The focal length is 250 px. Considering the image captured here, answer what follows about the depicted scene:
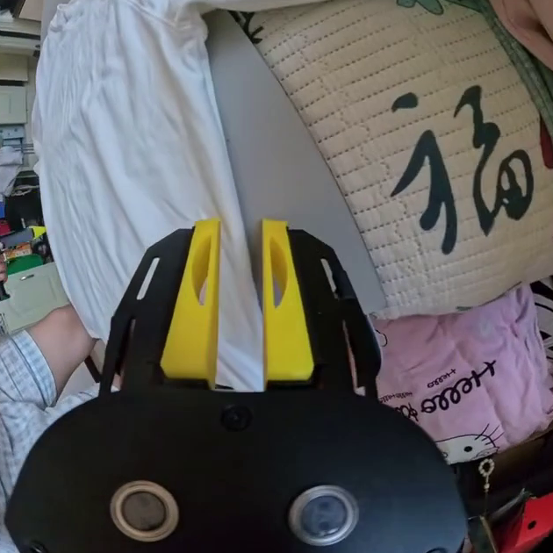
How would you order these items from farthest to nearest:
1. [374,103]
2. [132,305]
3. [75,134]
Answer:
[75,134] → [374,103] → [132,305]

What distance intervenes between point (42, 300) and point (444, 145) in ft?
6.867

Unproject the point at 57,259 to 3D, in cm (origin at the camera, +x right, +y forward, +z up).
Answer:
(-44.2, 37.7, 1.3)

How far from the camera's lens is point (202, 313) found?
7.6 centimetres

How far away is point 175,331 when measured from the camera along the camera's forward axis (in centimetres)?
7.0

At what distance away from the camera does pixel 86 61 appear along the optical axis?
0.177m

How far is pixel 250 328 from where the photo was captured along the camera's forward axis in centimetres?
20.5

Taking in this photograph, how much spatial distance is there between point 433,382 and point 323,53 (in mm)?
502

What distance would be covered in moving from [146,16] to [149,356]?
29.2 cm

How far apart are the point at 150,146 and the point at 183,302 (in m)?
0.178

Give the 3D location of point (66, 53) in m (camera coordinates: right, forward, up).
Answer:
(-0.337, 0.187, 0.346)

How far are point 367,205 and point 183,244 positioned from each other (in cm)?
11.2

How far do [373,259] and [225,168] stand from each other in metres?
0.118

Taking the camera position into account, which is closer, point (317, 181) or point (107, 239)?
point (317, 181)

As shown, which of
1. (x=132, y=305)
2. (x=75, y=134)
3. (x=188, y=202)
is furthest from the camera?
(x=75, y=134)

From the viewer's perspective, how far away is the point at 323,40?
4.36 inches

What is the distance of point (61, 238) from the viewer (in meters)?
0.339

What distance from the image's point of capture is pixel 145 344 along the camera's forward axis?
2.54 inches

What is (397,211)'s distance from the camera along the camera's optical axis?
0.140 m

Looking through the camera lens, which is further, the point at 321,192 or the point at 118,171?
the point at 118,171

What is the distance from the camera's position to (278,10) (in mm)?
108

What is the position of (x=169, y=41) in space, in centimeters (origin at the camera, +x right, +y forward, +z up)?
(-7.8, 12.0, 17.8)

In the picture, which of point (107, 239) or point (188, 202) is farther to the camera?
point (107, 239)
